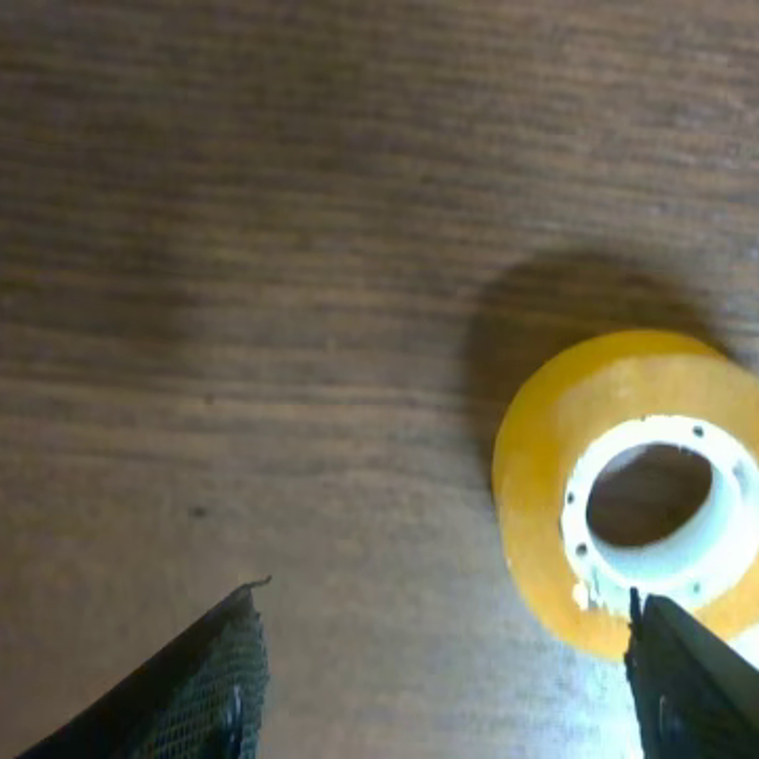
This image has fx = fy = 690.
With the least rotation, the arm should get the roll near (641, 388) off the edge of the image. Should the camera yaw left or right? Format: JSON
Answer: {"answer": "left"}
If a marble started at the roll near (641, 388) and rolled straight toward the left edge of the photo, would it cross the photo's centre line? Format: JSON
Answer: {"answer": "yes"}
